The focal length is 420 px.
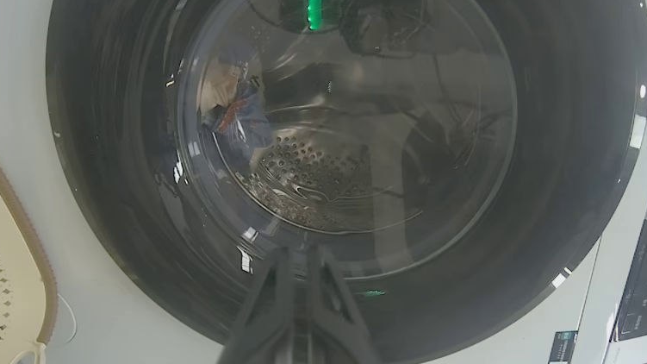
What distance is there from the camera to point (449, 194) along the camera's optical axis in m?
0.399

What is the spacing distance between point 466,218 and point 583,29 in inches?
6.98

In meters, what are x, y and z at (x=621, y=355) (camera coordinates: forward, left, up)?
(0.465, -0.340, -0.198)

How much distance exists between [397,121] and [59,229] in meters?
0.358

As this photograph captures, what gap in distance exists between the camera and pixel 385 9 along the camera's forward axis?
0.356 m

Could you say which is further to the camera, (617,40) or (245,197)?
(245,197)

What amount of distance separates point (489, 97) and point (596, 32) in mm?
86

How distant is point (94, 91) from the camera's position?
348mm

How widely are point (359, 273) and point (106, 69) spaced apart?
11.68 inches

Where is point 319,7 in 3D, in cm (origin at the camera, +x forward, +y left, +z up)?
(35.8, 0.3, 14.4)

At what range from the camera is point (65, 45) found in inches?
13.19

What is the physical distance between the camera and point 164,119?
0.380 metres

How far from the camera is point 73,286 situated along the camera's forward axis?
1.486 ft

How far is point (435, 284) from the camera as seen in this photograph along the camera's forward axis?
413 mm

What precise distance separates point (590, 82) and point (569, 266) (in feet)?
0.538

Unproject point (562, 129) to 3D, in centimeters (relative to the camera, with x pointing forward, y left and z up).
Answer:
(34.9, -19.5, 4.2)

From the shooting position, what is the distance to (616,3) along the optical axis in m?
0.307

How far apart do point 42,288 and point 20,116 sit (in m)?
0.182

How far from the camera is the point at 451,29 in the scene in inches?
14.01
